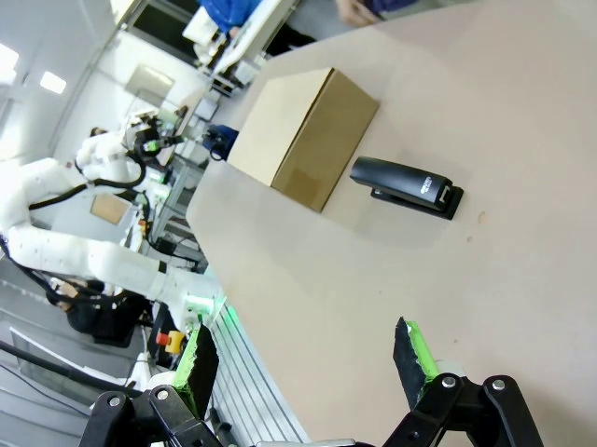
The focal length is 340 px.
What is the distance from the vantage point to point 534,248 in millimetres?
224

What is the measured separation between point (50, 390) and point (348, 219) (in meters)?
3.556

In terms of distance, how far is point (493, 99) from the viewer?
0.979 ft

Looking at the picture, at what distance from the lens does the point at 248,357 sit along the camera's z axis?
731 mm

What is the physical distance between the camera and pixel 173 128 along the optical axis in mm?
2205

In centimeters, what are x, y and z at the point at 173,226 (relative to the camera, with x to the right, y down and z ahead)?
(-97.2, -3.5, 251.6)

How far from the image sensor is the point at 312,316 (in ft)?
1.345

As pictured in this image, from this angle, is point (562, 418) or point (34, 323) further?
point (34, 323)

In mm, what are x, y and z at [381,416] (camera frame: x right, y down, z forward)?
(76, 172, 276)

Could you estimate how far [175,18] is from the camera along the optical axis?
16.137 feet

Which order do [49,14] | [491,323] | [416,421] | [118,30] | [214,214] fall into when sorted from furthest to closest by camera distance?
[118,30], [49,14], [214,214], [491,323], [416,421]

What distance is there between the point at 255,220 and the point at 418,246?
0.381 m

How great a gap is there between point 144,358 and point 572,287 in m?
1.184

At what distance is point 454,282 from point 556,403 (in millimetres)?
140

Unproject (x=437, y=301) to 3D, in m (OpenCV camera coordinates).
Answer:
(0.123, 0.062, 0.281)

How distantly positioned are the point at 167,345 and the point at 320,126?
2.988 feet

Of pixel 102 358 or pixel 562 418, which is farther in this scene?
pixel 102 358

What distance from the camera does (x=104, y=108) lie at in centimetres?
488.7

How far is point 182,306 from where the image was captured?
0.929 m

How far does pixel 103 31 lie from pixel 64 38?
1.457 m

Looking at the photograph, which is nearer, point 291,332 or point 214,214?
point 291,332

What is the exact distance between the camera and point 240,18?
1.963 meters

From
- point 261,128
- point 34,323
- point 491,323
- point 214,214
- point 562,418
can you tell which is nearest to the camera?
point 562,418
